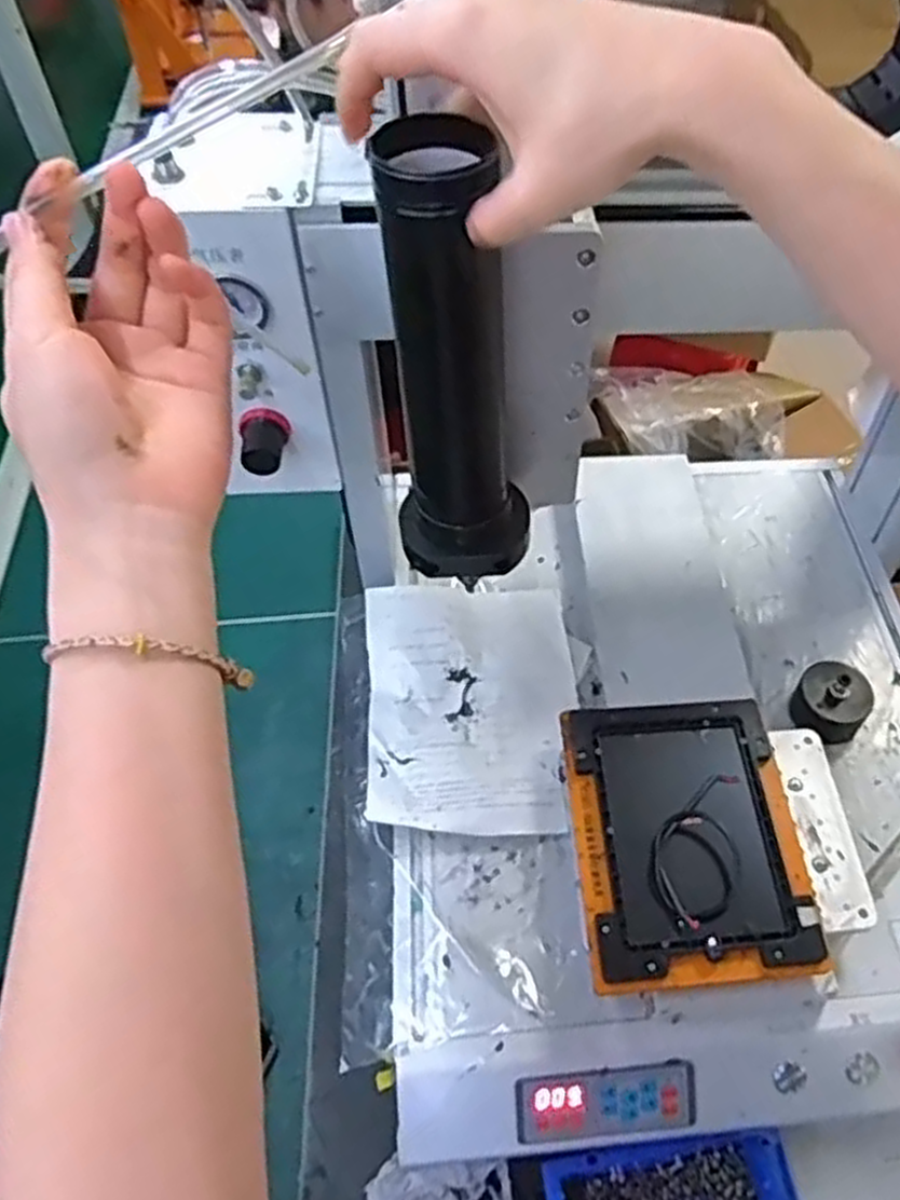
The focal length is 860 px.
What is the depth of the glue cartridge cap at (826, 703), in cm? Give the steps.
Opposite edges: (855, 667), (814, 731)
Real size: about 6.1 cm
Apparent size = sqrt((855 - 814)^2 + (731 - 667)^2) = 76 px
Distance from the camera = focal length * real size / apparent size = 860 * 6.1 / 76 = 69.0 cm
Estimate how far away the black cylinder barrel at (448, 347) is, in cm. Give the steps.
Opposite edges: (431, 113), (469, 583)
Real size: about 25.0 cm
Apparent size = sqrt((469 - 431)^2 + (583 - 113)^2) = 472 px
Distance from the camera = focal length * real size / apparent size = 860 * 25.0 / 472 = 45.6 cm
